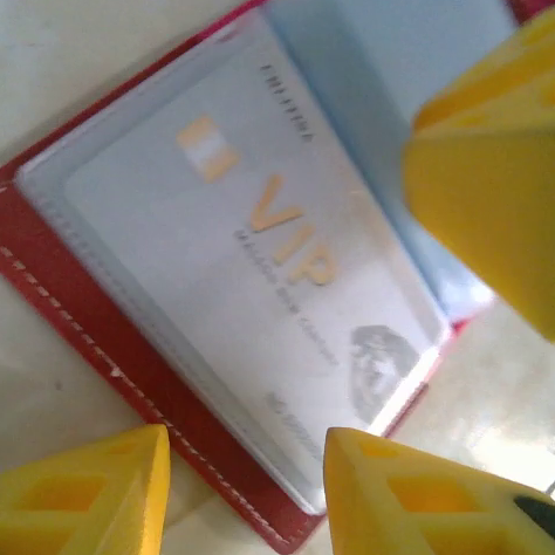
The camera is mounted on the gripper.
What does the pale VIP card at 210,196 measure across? Approx. 58 millimetres
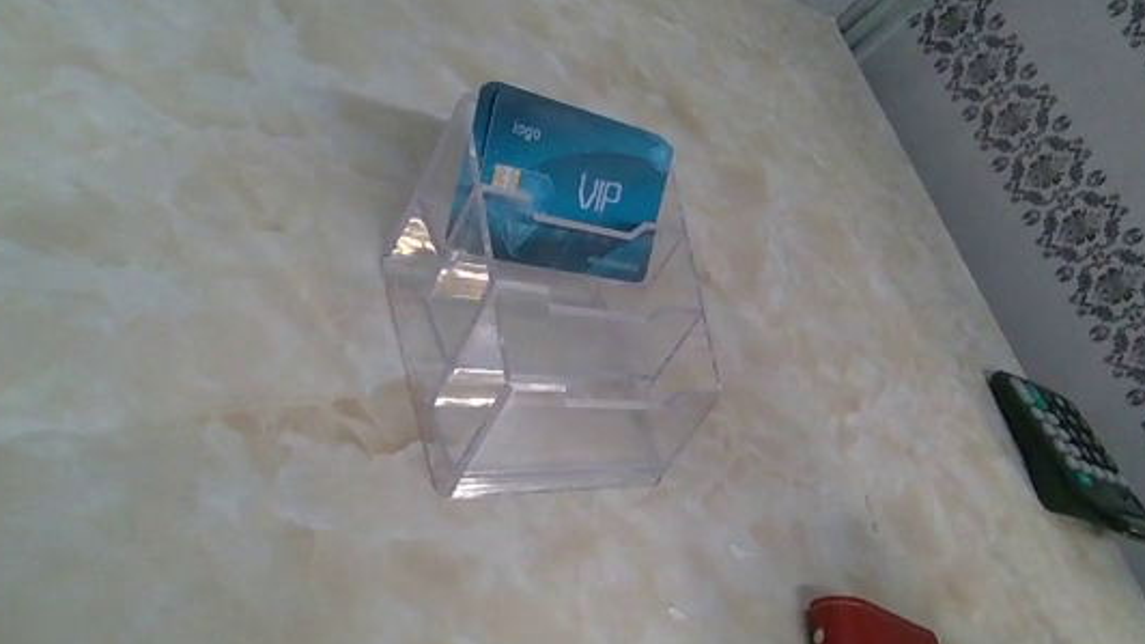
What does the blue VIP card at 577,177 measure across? Approx. 57 millimetres
